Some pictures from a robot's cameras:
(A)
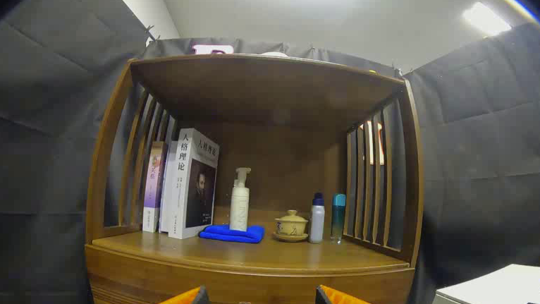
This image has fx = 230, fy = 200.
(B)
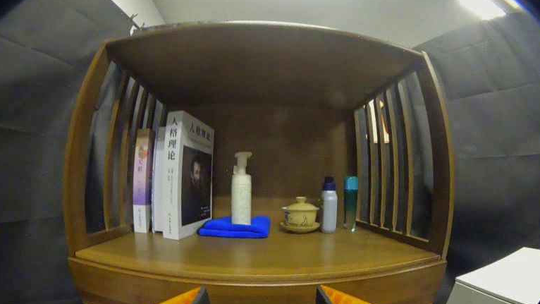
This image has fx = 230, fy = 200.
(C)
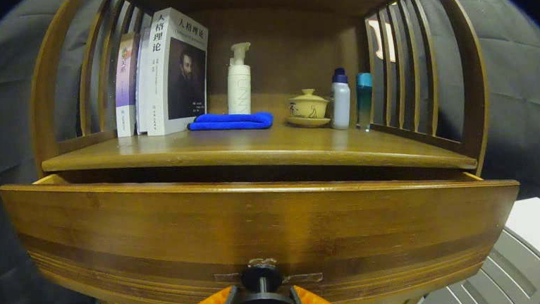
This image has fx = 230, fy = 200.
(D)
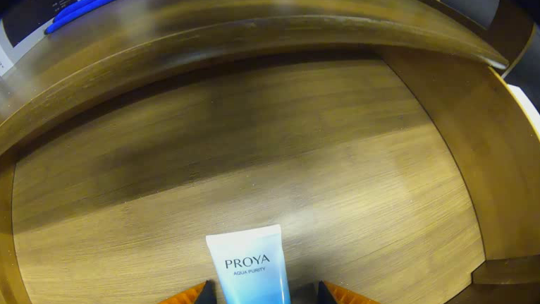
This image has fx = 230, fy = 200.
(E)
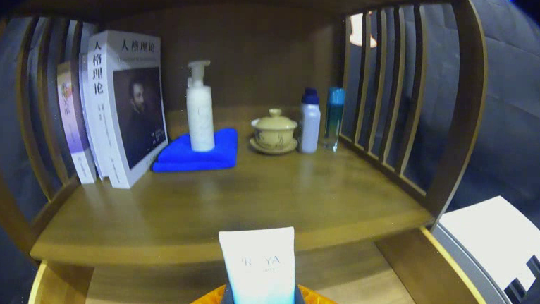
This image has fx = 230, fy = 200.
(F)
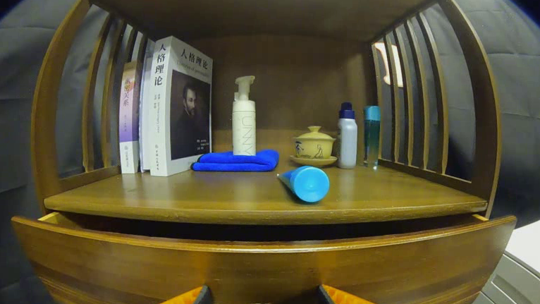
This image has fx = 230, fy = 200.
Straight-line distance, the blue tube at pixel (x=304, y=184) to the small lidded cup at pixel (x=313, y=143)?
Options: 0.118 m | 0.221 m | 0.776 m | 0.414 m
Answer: 0.221 m
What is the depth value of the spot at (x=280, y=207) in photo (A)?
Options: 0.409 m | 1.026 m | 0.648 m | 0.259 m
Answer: 0.648 m
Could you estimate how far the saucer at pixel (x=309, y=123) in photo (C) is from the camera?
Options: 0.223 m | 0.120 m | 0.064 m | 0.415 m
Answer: 0.415 m
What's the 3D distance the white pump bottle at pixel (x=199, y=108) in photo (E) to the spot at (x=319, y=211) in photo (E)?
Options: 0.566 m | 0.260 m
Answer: 0.260 m
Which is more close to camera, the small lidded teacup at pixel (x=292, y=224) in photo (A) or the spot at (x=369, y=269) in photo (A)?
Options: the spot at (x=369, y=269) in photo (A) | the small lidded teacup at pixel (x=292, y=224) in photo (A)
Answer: the spot at (x=369, y=269) in photo (A)
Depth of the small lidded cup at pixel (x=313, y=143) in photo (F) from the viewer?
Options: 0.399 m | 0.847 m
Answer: 0.399 m
